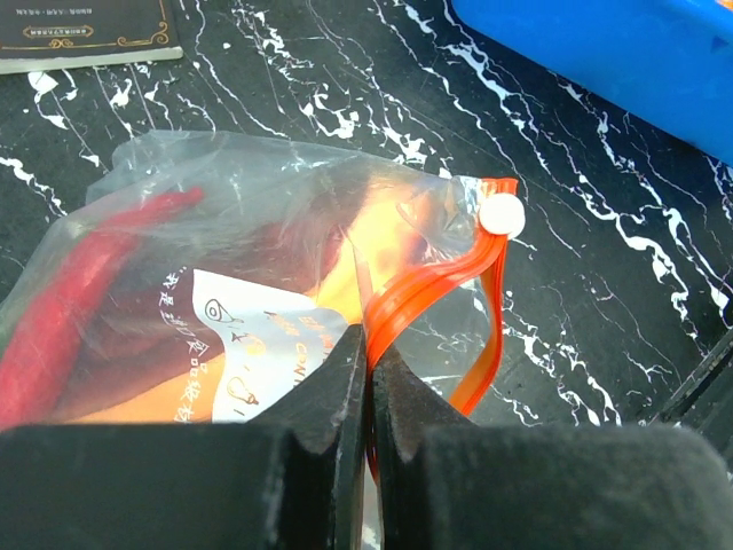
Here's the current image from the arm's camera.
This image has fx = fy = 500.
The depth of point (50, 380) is 27.7 cm.
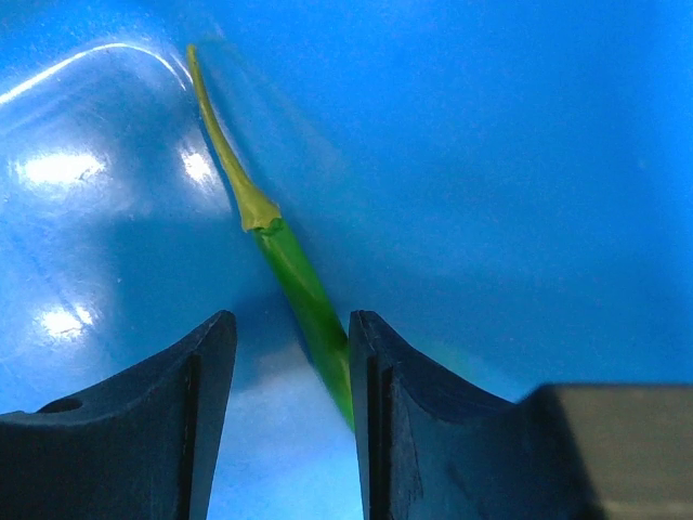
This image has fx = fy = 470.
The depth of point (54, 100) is 11.9 cm.
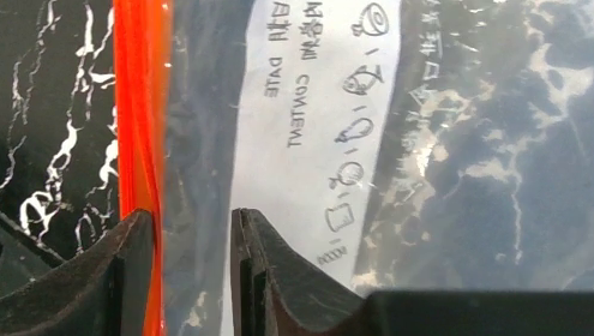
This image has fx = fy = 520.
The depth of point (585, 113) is 25.3 cm.
